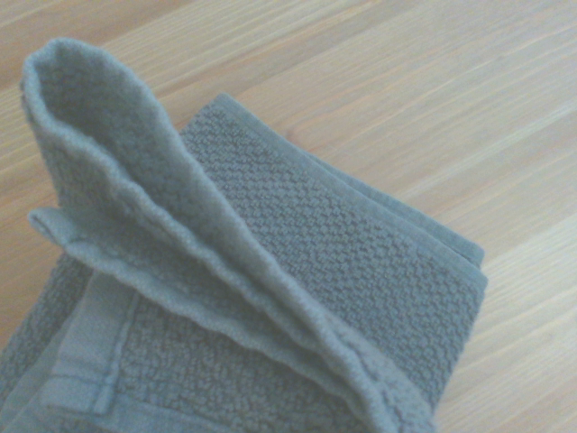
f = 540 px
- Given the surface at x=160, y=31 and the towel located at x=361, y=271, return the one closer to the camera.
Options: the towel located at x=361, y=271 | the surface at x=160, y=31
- the towel located at x=361, y=271
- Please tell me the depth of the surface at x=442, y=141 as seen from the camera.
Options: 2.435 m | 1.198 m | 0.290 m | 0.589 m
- 0.290 m
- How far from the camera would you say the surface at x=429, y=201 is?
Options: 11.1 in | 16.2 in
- 11.1 in
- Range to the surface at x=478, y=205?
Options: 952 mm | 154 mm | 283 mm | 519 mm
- 283 mm
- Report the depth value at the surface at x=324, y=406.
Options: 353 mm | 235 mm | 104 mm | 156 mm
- 235 mm
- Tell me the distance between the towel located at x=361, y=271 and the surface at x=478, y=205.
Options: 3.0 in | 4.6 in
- 3.0 in
